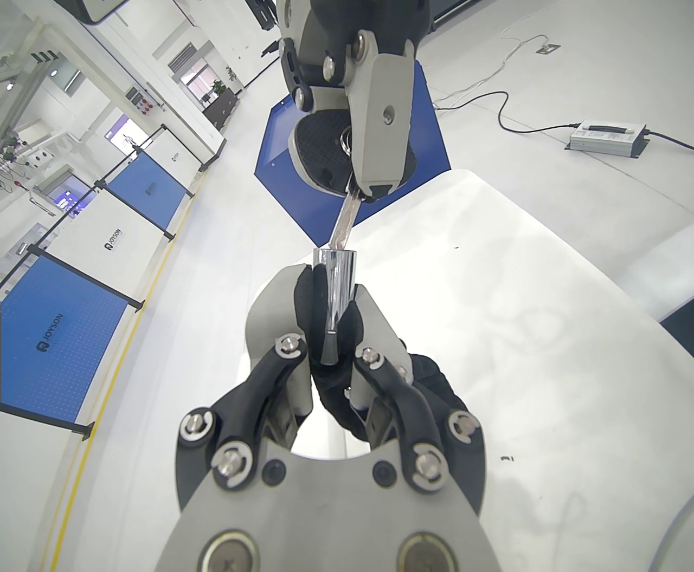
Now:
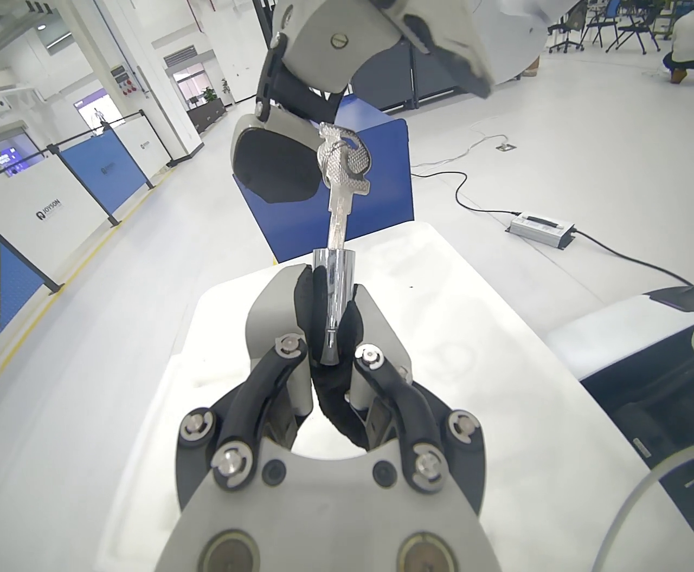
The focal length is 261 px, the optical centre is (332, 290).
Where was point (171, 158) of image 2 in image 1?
[201, 163]
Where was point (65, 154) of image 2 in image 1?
[111, 186]
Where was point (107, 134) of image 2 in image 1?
[141, 156]
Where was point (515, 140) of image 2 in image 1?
[557, 38]
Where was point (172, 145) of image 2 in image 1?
[198, 150]
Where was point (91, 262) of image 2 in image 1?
[161, 276]
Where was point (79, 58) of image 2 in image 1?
[95, 92]
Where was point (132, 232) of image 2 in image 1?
[186, 242]
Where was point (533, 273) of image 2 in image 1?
[605, 192]
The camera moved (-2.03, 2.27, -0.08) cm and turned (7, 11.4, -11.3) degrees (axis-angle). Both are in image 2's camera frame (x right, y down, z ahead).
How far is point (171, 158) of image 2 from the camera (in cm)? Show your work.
Same point in image 1: (201, 163)
Lens distortion: small
Corrected for the turn = (201, 163) rotated by (-7, -11.4, 11.3) degrees = (166, 159)
Disparity in x = 166 - 171 = -5 px, too small to triangulate
Depth by eye ~ 538.4 cm
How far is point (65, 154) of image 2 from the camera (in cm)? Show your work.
Same point in image 1: (111, 186)
Lens distortion: too large to triangulate
Depth by eye ~ 298.8 cm
